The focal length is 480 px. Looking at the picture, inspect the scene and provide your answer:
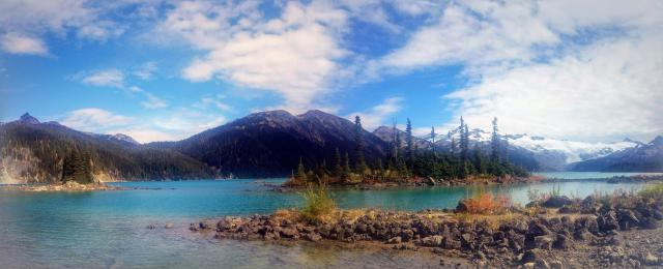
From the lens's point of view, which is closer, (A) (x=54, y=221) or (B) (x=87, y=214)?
(A) (x=54, y=221)

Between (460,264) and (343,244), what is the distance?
7599 millimetres

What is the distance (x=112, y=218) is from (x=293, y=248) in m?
26.7

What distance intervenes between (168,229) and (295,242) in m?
12.6

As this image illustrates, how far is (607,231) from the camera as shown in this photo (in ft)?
72.0

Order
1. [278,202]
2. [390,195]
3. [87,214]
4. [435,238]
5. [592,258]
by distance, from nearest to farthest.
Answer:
[592,258] < [435,238] < [87,214] < [278,202] < [390,195]

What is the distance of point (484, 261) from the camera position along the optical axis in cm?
1834

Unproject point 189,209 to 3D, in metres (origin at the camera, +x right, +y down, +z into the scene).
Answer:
(-16.35, 8.62, 54.69)

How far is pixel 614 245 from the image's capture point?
18.5 meters

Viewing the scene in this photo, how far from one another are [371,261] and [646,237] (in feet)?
37.7

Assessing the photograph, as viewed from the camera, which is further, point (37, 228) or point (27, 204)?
point (27, 204)

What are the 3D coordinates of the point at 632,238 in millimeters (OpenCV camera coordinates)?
(12581, 4352, 19922)

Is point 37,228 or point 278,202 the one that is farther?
point 278,202

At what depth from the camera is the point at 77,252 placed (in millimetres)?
24312

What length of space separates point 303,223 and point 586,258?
16.4 metres

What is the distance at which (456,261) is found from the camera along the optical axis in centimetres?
1908

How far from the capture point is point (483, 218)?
25.8 metres

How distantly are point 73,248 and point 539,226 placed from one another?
77.9ft

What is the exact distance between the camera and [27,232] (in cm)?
3331

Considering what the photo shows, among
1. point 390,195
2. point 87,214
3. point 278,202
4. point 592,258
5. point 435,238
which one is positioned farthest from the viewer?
point 390,195

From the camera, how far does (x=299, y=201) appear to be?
6538 cm

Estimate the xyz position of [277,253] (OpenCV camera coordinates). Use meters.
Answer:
(-2.57, 5.65, 22.48)

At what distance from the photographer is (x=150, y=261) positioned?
21.8 m
